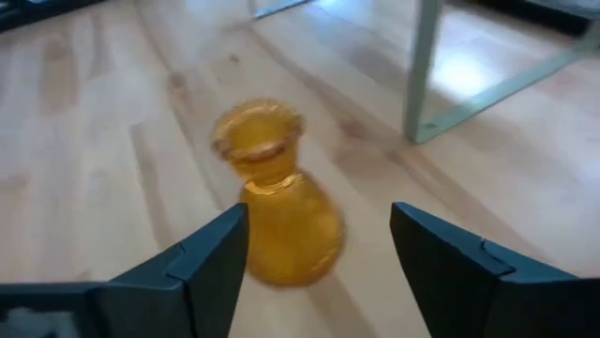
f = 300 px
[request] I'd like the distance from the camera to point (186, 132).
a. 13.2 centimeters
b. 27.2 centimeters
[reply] b
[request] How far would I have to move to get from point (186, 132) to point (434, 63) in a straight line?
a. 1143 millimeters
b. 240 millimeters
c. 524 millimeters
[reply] b
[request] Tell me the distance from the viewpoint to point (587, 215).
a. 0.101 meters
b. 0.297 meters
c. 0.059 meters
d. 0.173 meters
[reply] d
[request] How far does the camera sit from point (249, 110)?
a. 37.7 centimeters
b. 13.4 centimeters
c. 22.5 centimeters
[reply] b
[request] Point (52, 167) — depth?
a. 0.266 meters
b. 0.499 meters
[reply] a
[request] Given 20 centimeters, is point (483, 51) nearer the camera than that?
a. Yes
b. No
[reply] b
